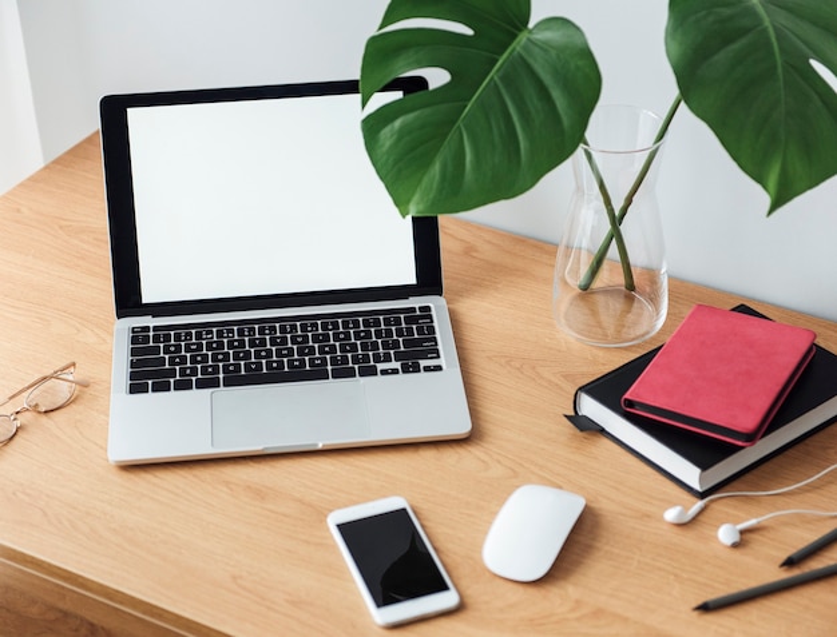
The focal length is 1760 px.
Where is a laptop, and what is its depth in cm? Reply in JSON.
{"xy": [269, 281], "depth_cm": 158.1}
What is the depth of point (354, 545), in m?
1.367
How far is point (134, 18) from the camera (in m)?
1.836
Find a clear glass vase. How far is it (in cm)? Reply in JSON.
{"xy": [603, 255], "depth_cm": 154.9}
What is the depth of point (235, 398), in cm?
149.4
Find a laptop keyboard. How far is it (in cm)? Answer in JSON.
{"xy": [284, 349], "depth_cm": 153.6}
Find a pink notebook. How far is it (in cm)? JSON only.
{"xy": [722, 374], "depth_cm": 145.3}
